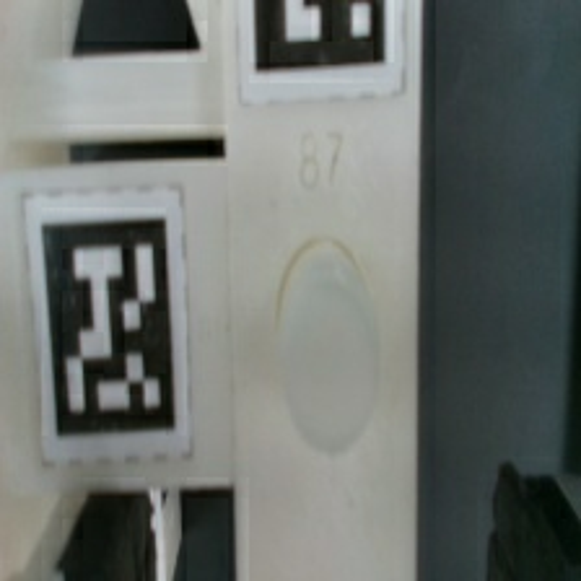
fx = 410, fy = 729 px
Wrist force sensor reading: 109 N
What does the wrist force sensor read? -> 109 N
So how far away from us is the white panel at (325, 338) in this picture? -> 2.7 inches
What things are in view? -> Two black-and-white square-patterned markers, off-white parts, an oval patch, a dark grey surface
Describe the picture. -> A slightly blurry close-up shows off-white parts with black-and-white fiducial-style markers, the number 87 and a pale oval patch, beside a dark grey surface.
Depth reading at pixel (146, 377)? -> 2.7 inches
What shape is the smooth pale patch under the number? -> An upright oval
depth of pixel (494, 107) relative to pixel (219, 123), how much more -> 3.9 inches
Which one is more distant from the lens: pixel (517, 177) or pixel (356, 156)? -> pixel (517, 177)
